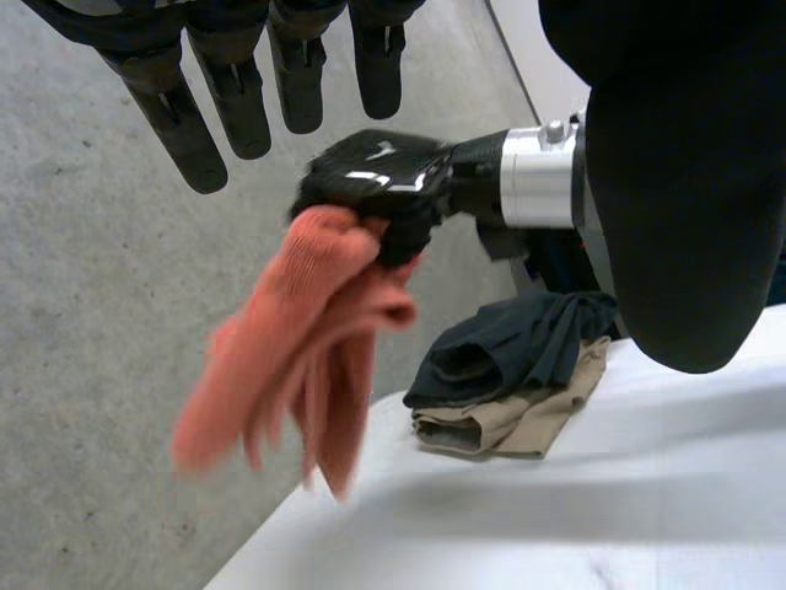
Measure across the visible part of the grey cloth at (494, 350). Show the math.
True span ≈ 26.5 cm
Edges: (420, 366), (609, 326)
Apparent span = √((609 - 420)² + (366 - 326)²) = 193 px
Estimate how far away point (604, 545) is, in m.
0.387
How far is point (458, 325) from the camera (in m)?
0.791
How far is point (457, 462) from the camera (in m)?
0.603
